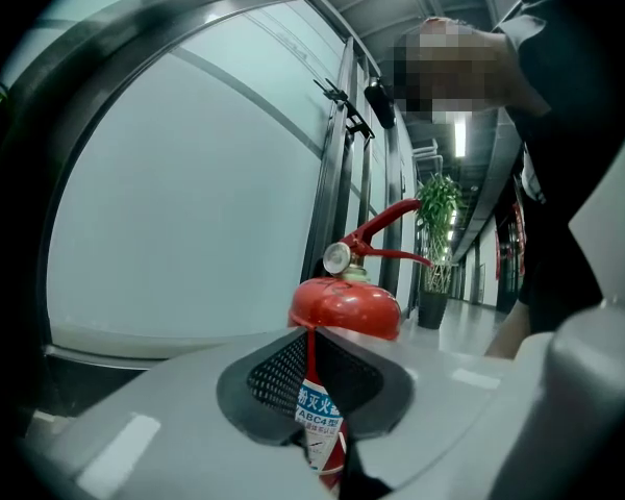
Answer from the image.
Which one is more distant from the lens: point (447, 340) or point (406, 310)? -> point (406, 310)
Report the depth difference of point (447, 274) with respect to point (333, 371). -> ~126.1 centimeters
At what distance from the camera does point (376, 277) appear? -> ~97.5 centimeters
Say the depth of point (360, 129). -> ~57.0 centimeters
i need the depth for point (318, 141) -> ~48.2 centimeters
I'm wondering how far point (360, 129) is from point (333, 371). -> ~79.3 centimeters
